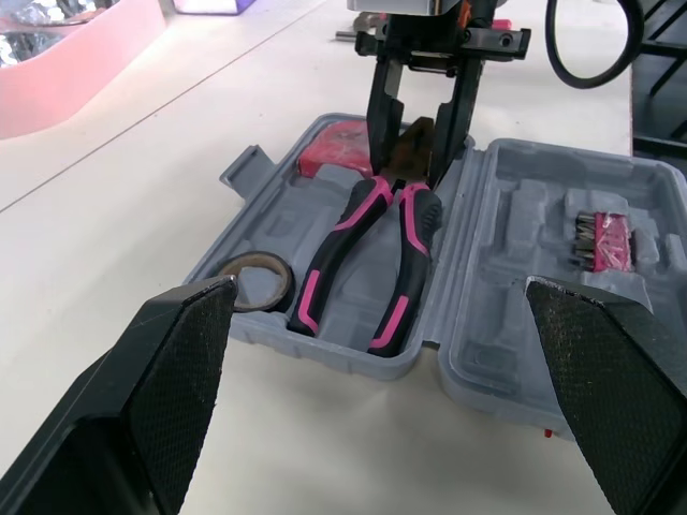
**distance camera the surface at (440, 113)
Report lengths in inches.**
8.9 inches

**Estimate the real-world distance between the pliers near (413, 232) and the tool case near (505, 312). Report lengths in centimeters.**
6.0 centimeters

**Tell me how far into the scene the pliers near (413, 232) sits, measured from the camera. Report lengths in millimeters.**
216 millimeters

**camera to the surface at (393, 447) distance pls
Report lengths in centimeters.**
16.8 centimeters

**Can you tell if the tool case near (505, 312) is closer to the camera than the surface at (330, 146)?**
Yes

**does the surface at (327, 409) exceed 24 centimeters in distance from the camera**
No

